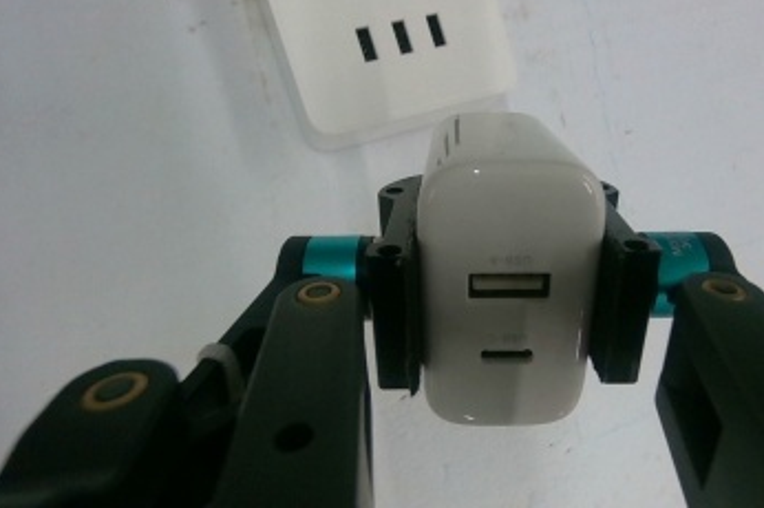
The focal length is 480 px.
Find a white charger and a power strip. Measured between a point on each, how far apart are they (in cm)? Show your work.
White charger: at (511, 195), depth ≈ 8.3 cm
Power strip: at (394, 43), depth ≈ 17.9 cm
Offset across the image ≈ 7.4 cm
Depth offset = 17.9 − 8.3 = 9.6 cm
Total distance = √(offset across the image² + depth offset²) = √(7.4² + 9.6²) = 12.1 cm
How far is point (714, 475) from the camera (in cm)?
6.3
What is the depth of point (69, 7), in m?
0.17
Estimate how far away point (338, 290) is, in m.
0.08
